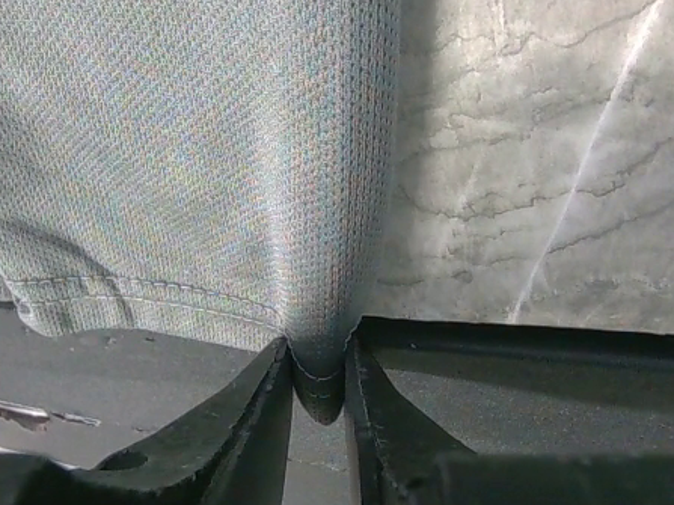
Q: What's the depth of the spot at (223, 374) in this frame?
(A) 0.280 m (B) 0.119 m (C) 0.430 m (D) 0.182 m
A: (D)
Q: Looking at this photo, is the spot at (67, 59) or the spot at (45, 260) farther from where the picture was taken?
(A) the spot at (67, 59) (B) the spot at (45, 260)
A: (B)
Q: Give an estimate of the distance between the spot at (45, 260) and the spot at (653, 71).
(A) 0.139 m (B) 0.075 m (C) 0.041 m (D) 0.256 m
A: (A)
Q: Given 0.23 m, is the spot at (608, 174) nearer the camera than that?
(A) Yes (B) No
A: (A)
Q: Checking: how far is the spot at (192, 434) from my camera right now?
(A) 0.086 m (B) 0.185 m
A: (A)
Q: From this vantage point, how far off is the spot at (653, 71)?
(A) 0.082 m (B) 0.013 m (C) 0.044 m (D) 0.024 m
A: (A)
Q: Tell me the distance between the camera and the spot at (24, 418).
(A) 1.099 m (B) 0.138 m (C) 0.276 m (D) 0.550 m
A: (C)
